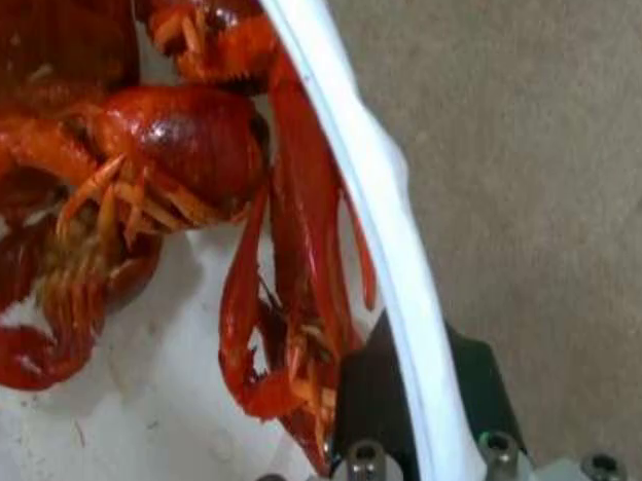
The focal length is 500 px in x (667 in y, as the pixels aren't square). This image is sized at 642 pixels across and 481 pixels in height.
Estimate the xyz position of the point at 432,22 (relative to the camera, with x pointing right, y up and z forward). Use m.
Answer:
(0.142, 0.205, 0.638)

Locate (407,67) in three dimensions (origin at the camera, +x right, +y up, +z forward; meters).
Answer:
(0.114, 0.166, 0.653)

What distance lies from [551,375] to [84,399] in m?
0.596

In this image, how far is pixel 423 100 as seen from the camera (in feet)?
2.138

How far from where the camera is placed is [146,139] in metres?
0.157

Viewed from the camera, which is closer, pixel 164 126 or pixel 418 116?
pixel 164 126

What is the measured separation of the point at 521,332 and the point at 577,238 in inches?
4.54

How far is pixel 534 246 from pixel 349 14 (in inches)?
12.90

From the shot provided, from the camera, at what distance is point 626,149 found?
1.935ft

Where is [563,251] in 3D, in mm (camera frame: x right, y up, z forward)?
(312, -10, 621)

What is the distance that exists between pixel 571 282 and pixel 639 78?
0.199 m

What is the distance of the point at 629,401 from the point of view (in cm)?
61.6

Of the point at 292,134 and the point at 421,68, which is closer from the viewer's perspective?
the point at 292,134

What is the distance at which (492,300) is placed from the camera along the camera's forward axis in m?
0.652

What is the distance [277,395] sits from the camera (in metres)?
0.161

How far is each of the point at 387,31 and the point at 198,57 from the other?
541 mm

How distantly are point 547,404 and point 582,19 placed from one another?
36.9 centimetres

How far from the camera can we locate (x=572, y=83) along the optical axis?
59.9 cm

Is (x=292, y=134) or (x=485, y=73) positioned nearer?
(x=292, y=134)

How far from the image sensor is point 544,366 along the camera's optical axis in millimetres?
641

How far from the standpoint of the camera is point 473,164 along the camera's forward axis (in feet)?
2.103
